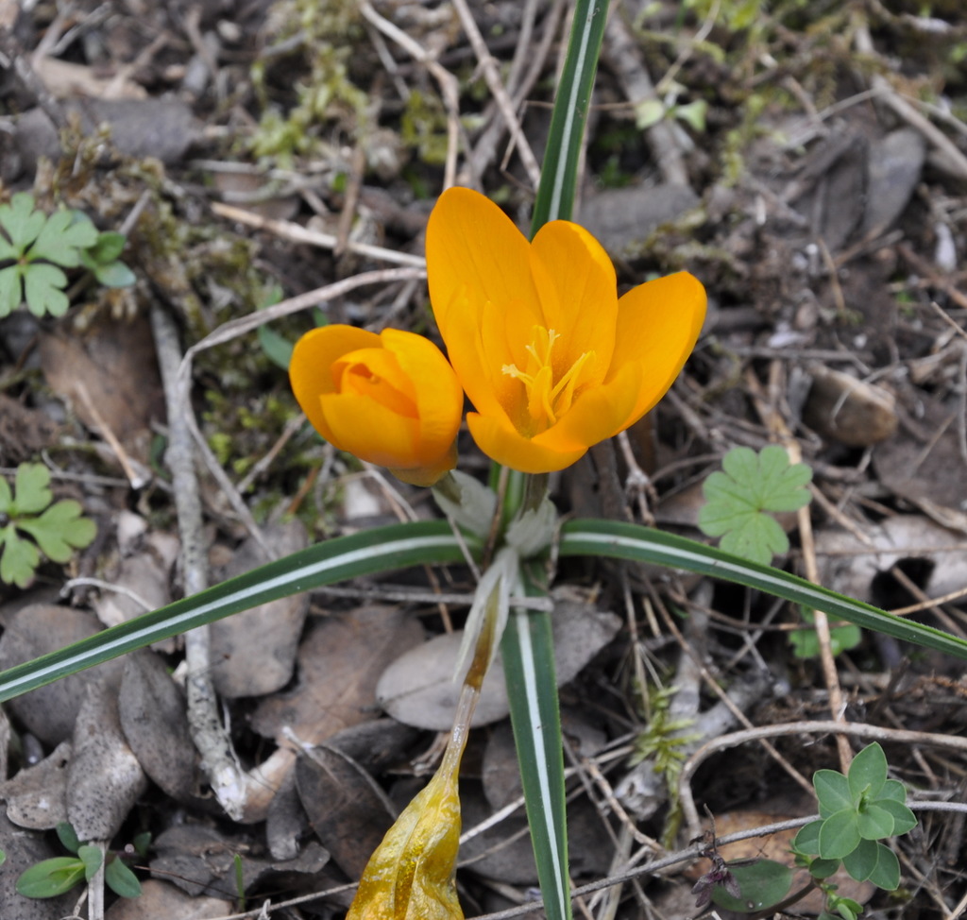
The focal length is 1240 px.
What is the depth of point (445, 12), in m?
0.240
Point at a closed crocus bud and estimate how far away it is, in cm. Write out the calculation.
Position in the image: (380, 399)
Edges: (298, 341), (455, 451)
Span in pixels = sqrt((455 - 298)**2 + (451 - 341)**2) = 192 px
Real span ~ 2.4 cm
Depth = focal length * real span / span in pixels = 1240 * 2.4 / 192 = 15.5 cm
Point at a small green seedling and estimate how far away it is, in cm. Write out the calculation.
Position in the image: (856, 823)
Edges: (831, 875), (877, 745)
Span in pixels = sqrt((877 - 831)**2 + (875 - 745)**2) = 138 px
Real span ~ 1.8 cm
Depth = focal length * real span / span in pixels = 1240 * 1.8 / 138 = 16.2 cm
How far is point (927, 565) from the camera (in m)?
0.205
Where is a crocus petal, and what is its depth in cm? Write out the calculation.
Position in the image: (479, 289)
Edges: (467, 189), (490, 411)
Span in pixels = sqrt((490 - 467)**2 + (411 - 189)**2) = 223 px
Real span ~ 3.0 cm
Depth = focal length * real span / span in pixels = 1240 * 3.0 / 223 = 16.7 cm
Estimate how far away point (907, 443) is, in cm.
21.5
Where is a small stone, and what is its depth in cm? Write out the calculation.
Position in the image: (849, 409)
Edges: (809, 392), (895, 429)
Span in pixels = sqrt((895 - 809)**2 + (429 - 392)**2) = 94 px
Real span ~ 1.6 cm
Depth = focal length * real span / span in pixels = 1240 * 1.6 / 94 = 21.1 cm
